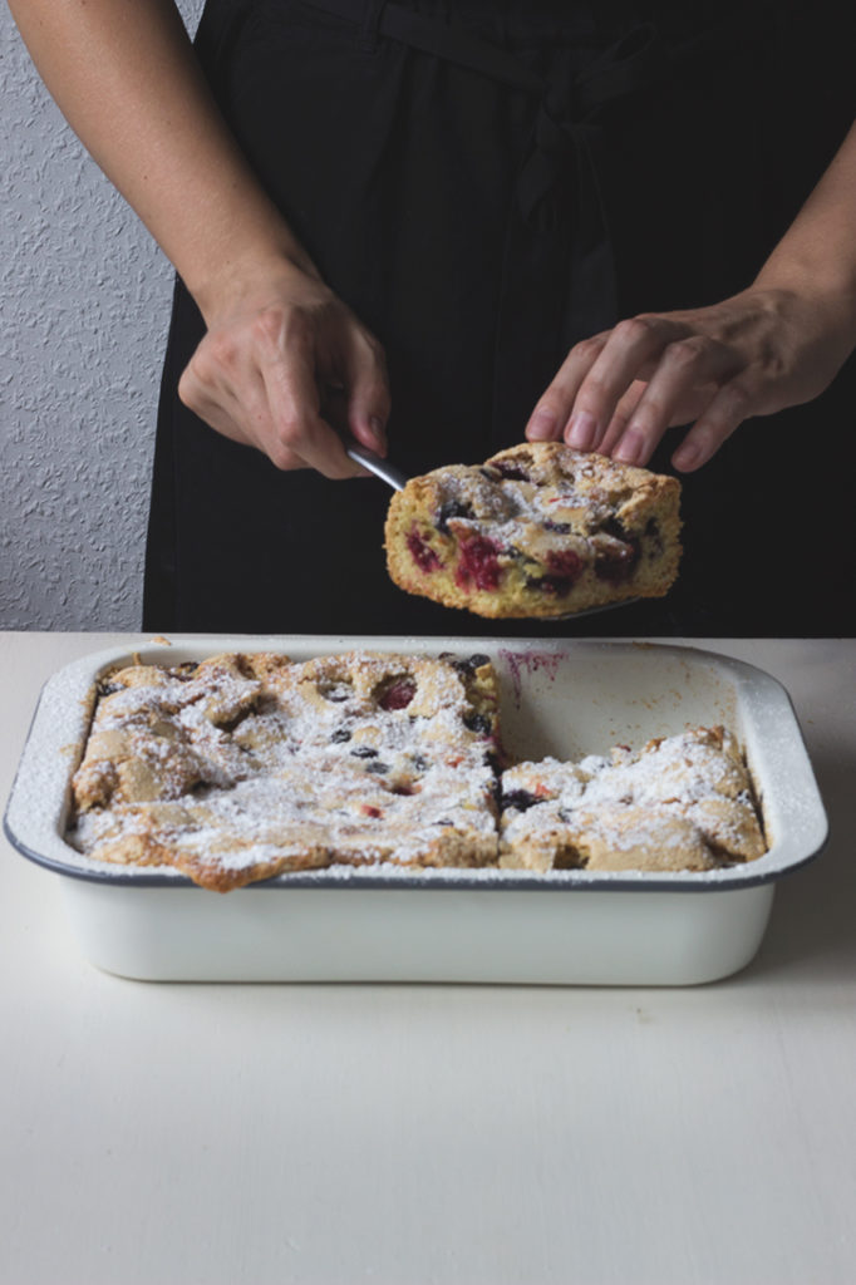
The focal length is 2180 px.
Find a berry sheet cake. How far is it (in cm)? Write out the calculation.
Position in the image: (380, 774)
Edges: (88, 754), (751, 806)
Apparent span = √((751 - 88)² + (806 - 754)²) = 665 px
Real span ≈ 27.5 cm
Depth = focal length × real span / apparent span = 2180 × 27.5 / 665 = 90.2 cm
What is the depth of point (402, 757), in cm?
92.8
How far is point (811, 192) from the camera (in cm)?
113.6
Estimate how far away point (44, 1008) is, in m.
0.857
